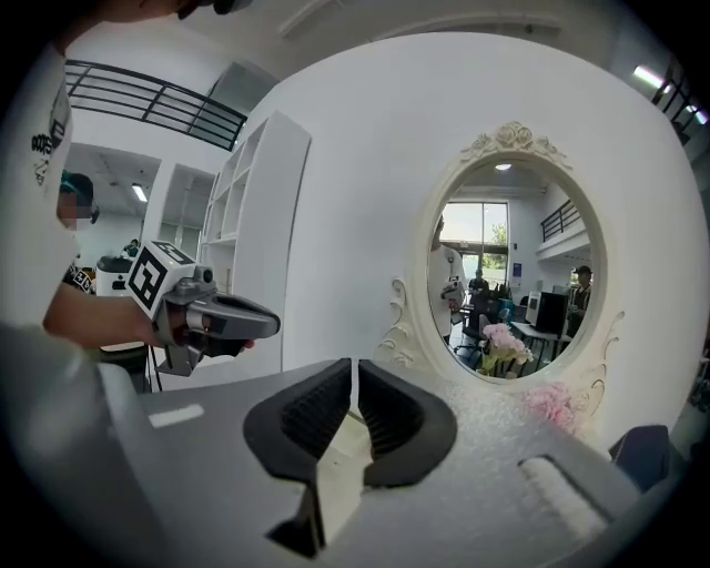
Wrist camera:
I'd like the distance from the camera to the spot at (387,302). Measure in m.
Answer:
0.493 m
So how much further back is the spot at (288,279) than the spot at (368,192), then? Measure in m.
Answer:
0.232 m
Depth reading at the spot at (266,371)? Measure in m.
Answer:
0.718 m
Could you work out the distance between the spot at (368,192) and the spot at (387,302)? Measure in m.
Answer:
0.371 m
